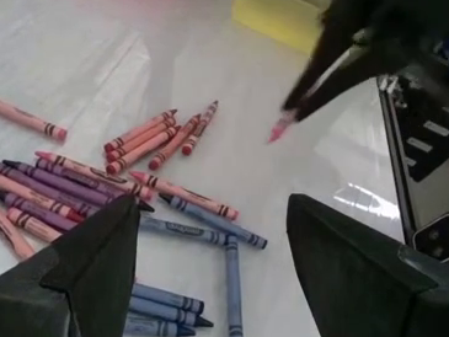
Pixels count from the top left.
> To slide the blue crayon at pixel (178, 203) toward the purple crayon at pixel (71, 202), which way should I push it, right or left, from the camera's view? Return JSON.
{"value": "left"}
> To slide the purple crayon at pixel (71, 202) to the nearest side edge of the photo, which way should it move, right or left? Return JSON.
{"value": "left"}
